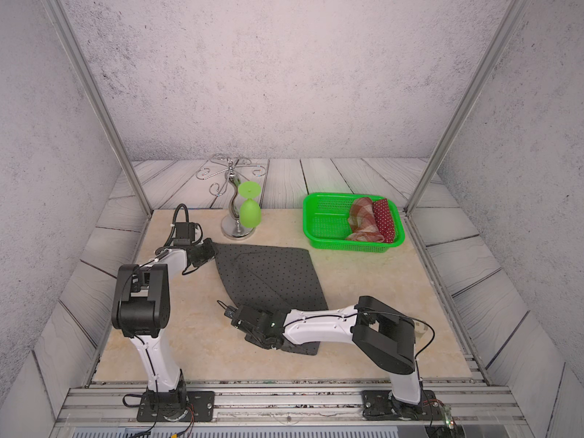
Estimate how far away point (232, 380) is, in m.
0.81
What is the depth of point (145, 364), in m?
0.58
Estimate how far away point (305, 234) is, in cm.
103.5
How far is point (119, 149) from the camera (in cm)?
100.6
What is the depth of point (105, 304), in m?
0.94
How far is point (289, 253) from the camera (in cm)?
106.1
